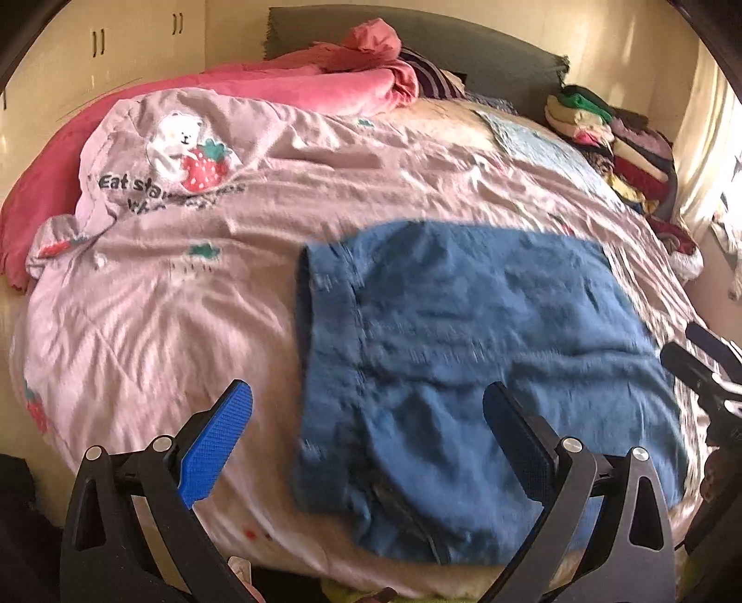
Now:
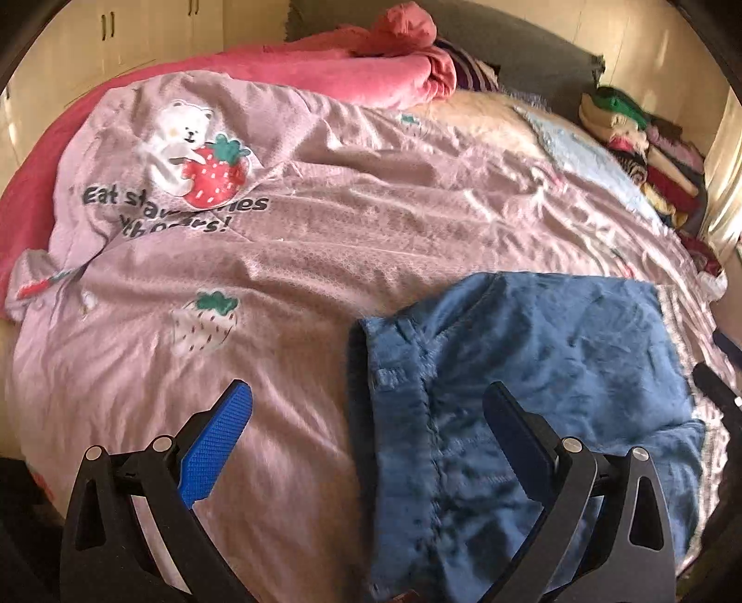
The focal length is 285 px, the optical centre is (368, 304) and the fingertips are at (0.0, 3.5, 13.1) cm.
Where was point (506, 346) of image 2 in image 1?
[423, 265]
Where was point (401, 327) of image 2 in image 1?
[333, 247]
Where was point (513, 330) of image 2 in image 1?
[430, 255]
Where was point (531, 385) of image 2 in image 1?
[446, 292]
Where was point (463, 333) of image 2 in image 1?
[386, 256]
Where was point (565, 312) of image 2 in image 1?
[486, 249]
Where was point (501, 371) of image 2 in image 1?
[417, 281]
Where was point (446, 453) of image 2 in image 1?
[368, 332]
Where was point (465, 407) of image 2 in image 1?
[384, 300]
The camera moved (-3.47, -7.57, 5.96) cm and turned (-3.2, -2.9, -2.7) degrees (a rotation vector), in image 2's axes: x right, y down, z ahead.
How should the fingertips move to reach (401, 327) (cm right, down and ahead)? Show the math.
In image 1: (333, 247)
Lens distortion: small
Corrected for the turn = (333, 247) rotated by (3.2, 2.9, 2.7) degrees = (350, 229)
Shift in y = 229 - 327 = -98 px
Pixels from centre = 229 - 304 = -75 px
Depth = (focal length * move down - pixels from centre * move ahead) / shift = (285 * (-7.57) - (-75) * 5.96) / (-98) = (-2157.45 - (-447)) / (-98) = -1710.45 / (-98) = 17.5 cm
Right of the camera = (x - centre x) * depth / focal length = (401 - 368) * 17.5 / 285 = 2.0 cm
Down from the camera = (y - centre y) * depth / focal length = (327 - 304) * 17.5 / 285 = 1.4 cm
Offset = (right, down, depth) - fingertips = (2.0, 1.4, 17.5) - (0.0, 3.5, 13.1) = (2.0, -2.1, 4.4) cm
Is that point where the fingertips would close? no
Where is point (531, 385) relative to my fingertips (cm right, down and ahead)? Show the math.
In image 1: (446, 292)
Lens distortion: too large to triangulate
Depth by eye ~ 16.8 cm
Right of the camera ~ 11.3 cm
Down from the camera ~ 5.6 cm
Offset = (right, down, depth) - fingertips = (11.3, 5.6, 16.8) - (0.0, 3.5, 13.1) = (11.3, 2.1, 3.7) cm
Is that point where the fingertips would close? no
